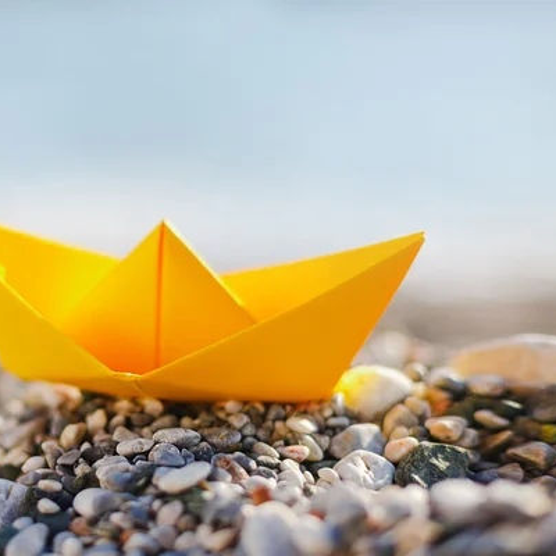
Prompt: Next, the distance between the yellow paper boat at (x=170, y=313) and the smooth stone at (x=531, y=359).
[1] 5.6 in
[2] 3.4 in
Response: 1

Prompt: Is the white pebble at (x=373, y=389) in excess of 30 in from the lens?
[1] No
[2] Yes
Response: 1

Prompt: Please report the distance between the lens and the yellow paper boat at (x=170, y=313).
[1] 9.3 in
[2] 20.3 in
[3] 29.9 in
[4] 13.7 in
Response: 4

